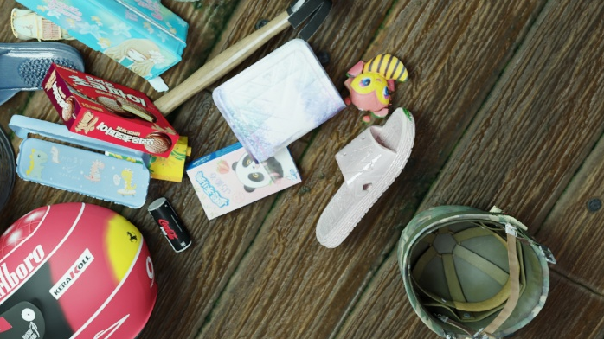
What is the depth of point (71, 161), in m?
1.11
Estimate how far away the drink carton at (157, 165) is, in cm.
117.2
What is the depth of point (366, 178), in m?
1.14
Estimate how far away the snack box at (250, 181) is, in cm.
119.0
